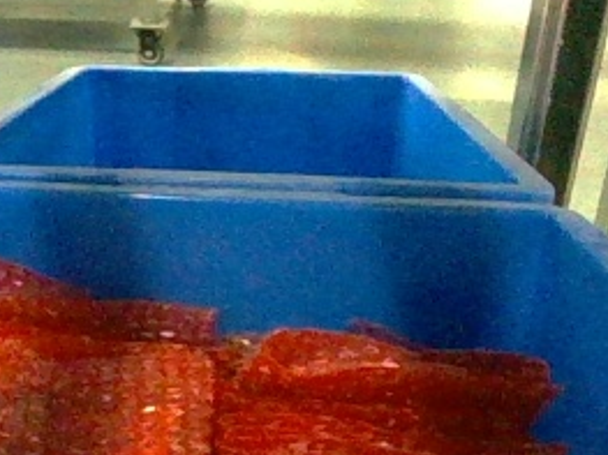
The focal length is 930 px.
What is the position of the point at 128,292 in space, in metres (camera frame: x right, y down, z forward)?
(-0.094, 0.035, 0.492)

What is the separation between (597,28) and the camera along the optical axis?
0.77m

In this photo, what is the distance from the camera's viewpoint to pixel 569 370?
0.42 m

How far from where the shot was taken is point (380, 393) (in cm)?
40.4

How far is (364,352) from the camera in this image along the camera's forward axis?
1.350ft

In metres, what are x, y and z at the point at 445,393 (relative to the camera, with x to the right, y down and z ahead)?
(0.061, 0.073, 0.409)

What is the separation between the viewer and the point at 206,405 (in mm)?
388

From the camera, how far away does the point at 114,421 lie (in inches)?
14.64

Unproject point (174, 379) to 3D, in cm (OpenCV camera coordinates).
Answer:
(-5.7, 6.7, 40.2)

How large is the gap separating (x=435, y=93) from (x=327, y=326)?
15.87 inches

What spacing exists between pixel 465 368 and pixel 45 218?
225 millimetres

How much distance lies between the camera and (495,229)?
496 mm

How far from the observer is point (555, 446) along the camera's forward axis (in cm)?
40.4

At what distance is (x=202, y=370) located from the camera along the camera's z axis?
1.348 ft

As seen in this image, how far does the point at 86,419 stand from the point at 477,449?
16.4 centimetres
